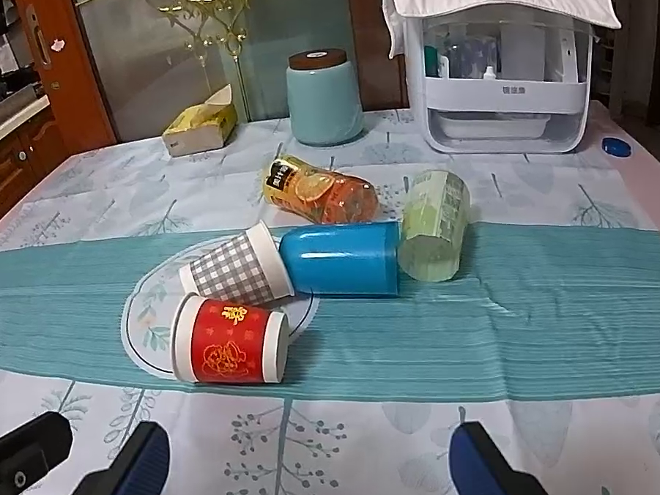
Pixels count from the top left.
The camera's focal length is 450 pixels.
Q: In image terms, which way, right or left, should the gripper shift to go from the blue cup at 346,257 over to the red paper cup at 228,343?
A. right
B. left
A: B
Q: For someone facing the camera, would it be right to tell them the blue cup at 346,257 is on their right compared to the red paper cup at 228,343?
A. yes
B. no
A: B
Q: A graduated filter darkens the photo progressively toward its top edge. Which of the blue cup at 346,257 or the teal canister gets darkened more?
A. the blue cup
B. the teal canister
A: B
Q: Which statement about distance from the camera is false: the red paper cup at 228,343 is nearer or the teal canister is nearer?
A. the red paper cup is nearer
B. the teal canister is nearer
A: B
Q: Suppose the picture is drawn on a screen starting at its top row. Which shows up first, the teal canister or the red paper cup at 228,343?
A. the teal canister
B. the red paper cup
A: A
